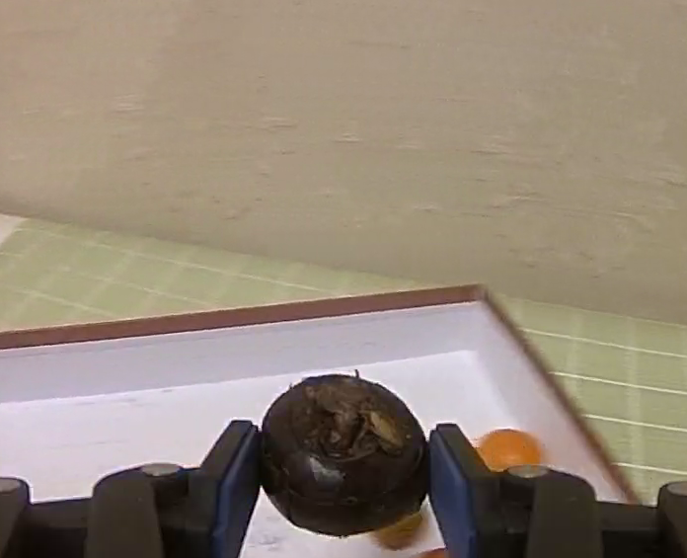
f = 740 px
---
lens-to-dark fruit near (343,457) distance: 13.0 centimeters
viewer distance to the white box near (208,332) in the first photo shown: 37.0 centimeters
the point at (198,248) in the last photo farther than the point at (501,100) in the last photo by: 7.3 centimeters
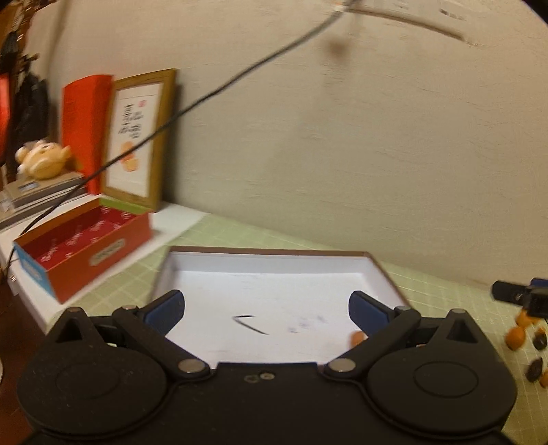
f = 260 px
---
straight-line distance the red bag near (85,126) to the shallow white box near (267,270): 65.4 centimeters
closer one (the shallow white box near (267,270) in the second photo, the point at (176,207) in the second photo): the shallow white box near (267,270) in the second photo
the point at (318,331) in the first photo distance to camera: 38.5 centimeters
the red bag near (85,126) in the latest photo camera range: 54.5 centimeters
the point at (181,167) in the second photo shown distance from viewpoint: 59.1 centimeters
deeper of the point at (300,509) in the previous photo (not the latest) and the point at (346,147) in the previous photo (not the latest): the point at (346,147) in the previous photo (not the latest)
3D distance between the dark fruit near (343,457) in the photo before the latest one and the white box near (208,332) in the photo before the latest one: 24.9 centimeters
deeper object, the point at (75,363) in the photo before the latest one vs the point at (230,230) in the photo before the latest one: the point at (230,230) in the photo before the latest one
